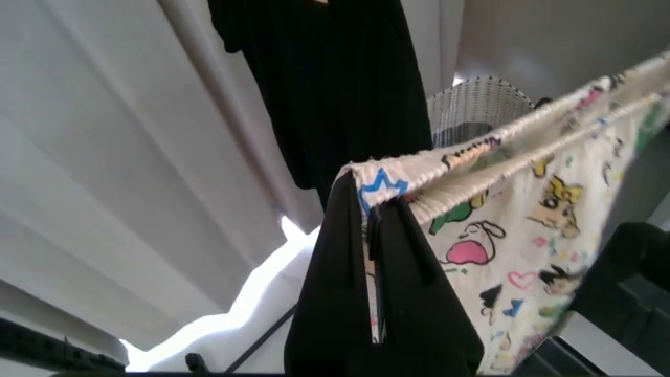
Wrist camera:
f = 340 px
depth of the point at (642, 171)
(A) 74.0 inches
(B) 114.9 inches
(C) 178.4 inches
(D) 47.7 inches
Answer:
D
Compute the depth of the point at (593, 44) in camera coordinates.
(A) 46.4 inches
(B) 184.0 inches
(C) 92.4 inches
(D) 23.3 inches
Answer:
A
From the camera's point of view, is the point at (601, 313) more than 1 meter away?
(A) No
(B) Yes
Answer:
A
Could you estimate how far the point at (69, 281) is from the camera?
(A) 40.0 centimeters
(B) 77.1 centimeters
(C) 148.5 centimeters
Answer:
B
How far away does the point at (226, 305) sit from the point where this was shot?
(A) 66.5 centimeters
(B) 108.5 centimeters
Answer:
B
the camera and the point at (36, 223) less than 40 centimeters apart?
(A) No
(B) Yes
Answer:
A
